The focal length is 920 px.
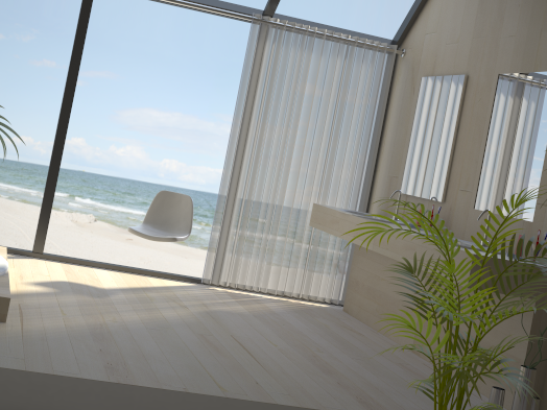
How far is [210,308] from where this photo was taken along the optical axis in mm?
6191

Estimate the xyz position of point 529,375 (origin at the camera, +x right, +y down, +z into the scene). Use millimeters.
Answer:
(1237, 817, 4706)

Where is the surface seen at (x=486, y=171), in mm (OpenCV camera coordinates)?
(1319, -214, 5866)

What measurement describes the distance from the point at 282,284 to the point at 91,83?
1053cm

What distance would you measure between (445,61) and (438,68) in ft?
0.30

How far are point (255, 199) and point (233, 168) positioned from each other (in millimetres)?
294

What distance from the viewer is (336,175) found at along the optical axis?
7.24 m

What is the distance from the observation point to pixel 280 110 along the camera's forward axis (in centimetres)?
708

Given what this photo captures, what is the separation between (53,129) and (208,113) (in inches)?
113

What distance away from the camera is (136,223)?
675 inches

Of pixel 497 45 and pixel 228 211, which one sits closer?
pixel 497 45

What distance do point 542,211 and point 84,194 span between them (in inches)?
499

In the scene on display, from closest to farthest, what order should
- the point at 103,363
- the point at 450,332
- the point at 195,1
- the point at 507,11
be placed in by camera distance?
the point at 450,332 → the point at 103,363 → the point at 507,11 → the point at 195,1

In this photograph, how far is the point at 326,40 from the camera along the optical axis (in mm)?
7109

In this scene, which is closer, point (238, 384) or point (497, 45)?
point (238, 384)

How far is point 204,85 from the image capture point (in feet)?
56.1

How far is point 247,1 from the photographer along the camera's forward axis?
17074 mm

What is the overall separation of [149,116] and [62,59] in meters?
1.92

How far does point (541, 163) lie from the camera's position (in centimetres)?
533

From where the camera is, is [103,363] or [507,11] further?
[507,11]

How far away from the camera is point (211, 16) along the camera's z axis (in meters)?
17.0

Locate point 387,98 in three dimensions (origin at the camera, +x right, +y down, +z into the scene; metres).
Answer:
(0.91, -0.85, 7.40)

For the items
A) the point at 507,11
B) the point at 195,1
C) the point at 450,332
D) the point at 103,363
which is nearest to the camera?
the point at 450,332
